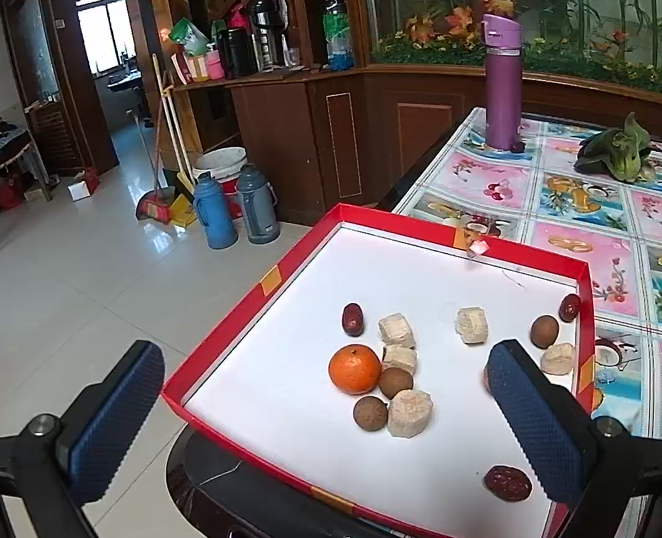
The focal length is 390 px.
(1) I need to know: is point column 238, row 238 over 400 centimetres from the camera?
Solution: nope
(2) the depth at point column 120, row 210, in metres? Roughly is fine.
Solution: 2.30 metres
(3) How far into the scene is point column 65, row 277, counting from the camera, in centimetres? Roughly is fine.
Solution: 173 centimetres
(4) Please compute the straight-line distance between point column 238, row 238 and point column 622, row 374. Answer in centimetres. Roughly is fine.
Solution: 176 centimetres
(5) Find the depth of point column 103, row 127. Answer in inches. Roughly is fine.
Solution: 115 inches
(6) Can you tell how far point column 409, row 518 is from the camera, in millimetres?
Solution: 182 millimetres
